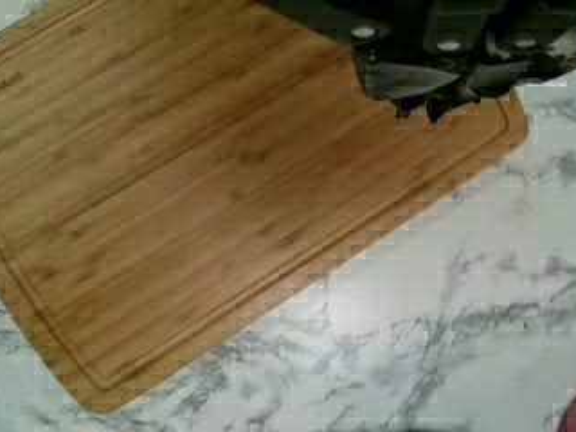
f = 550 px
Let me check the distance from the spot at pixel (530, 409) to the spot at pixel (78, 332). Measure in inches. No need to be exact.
About 14 inches apart.
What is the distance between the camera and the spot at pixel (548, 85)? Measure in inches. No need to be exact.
About 18 inches.
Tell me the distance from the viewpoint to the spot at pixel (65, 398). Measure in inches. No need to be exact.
Approximately 17 inches.
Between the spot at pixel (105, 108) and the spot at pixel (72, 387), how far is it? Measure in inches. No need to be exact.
~8 inches
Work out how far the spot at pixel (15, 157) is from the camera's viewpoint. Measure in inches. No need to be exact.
That's 17 inches.
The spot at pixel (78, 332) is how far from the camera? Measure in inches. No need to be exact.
I'd say 17 inches.
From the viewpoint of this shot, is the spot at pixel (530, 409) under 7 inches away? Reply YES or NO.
NO.
